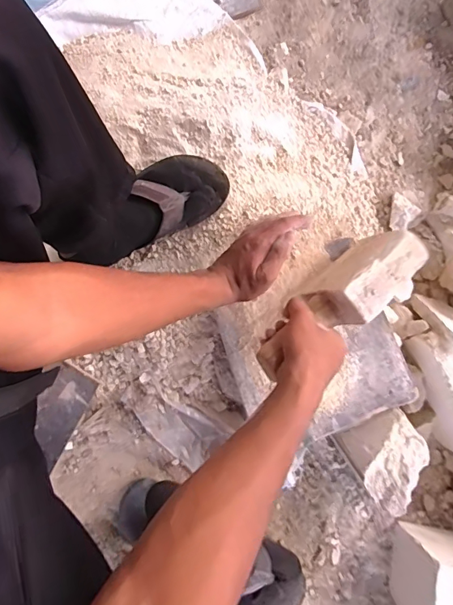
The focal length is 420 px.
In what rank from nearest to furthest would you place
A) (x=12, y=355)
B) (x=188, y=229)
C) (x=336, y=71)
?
(x=12, y=355)
(x=188, y=229)
(x=336, y=71)

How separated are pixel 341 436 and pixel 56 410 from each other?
0.407m

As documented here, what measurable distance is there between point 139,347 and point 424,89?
690 millimetres

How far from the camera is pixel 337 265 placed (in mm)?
625

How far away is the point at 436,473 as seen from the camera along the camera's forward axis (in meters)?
0.804

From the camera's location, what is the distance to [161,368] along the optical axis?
675 millimetres

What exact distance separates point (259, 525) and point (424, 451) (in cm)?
38.8

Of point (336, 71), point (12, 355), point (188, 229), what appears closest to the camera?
point (12, 355)

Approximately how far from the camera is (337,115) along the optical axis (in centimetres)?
71.0

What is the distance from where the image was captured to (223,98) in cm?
61.7

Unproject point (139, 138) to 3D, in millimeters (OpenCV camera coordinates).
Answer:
(-136, -260, 605)

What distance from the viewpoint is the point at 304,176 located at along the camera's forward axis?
0.657m

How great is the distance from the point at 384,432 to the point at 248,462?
34.0cm

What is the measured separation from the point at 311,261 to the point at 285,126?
0.729 ft

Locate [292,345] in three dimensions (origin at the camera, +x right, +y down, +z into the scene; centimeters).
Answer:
(6.7, 3.4, 50.1)

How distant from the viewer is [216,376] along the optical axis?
0.689m

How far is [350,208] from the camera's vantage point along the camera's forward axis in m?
0.696

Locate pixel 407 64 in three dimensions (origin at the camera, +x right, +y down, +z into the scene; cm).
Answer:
(34.3, -45.4, 75.7)

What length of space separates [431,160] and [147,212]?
1.765 ft

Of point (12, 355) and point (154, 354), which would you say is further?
point (154, 354)

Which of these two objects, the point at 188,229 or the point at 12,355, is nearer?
the point at 12,355

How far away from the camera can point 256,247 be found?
0.518 m
